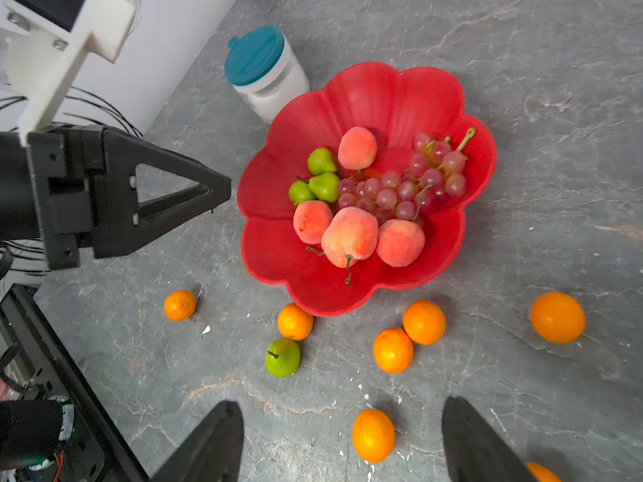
### Someone wants to drag the red petal-rimmed fruit bowl at (400, 104) to the orange at (556, 315). Do they drag it right or left in the picture?
right

### Determine whether the red petal-rimmed fruit bowl at (400, 104) is down or up from the orange at (556, 315) in the image.
up

